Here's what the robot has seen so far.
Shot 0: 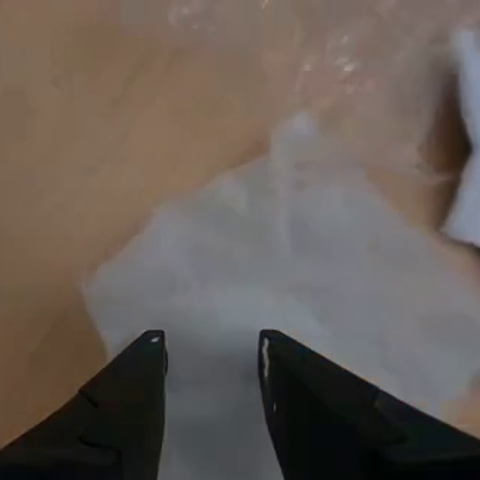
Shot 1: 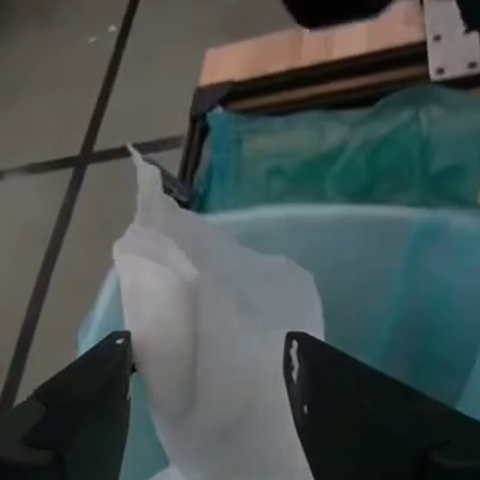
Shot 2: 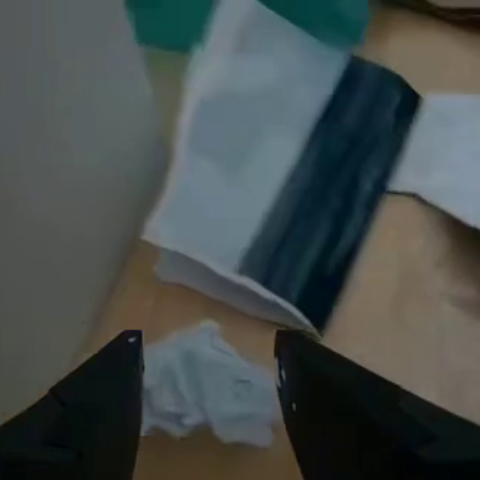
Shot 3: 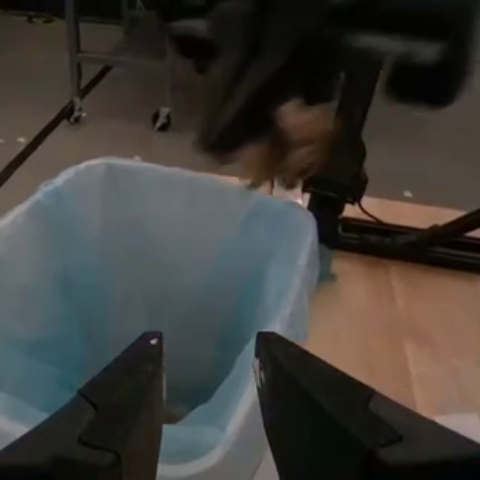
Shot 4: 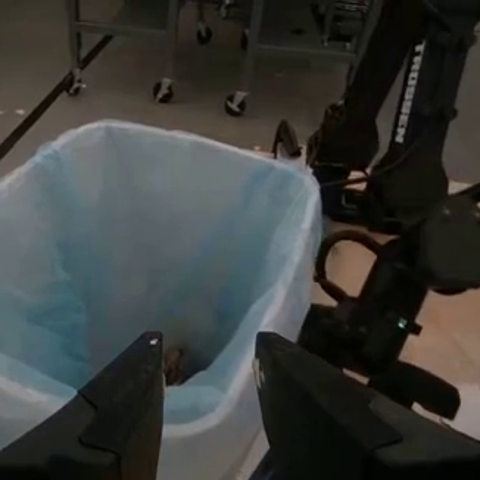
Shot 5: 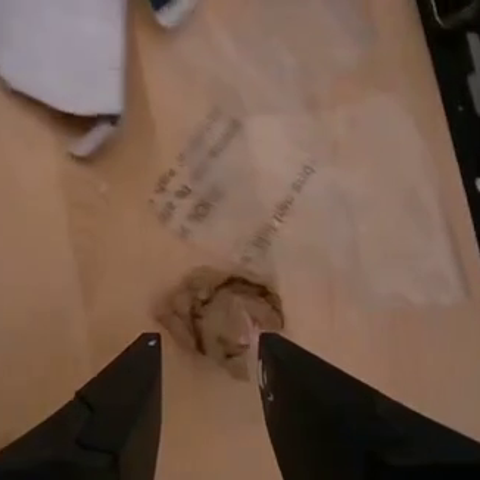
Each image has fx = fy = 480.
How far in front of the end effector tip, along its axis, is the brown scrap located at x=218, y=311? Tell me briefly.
About 6.5 centimeters, forward only.
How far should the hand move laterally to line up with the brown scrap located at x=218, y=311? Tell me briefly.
From here, 0.7 centimeters right.
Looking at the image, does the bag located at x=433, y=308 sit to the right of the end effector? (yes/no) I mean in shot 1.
Yes
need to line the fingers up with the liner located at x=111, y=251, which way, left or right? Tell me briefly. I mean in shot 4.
Pretty sure it's left.
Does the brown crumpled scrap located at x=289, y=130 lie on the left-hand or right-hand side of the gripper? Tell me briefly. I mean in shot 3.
Right for the brown crumpled scrap located at x=289, y=130.
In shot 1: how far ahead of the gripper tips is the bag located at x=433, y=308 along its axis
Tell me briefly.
The bag located at x=433, y=308 is 7.8 centimeters ahead.
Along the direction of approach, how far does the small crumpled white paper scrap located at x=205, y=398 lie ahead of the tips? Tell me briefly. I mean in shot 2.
About 0.5 centimeters.
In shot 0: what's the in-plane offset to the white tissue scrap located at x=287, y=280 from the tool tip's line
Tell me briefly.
The move is 2.0 centimeters right and 1.1 centimeters up.
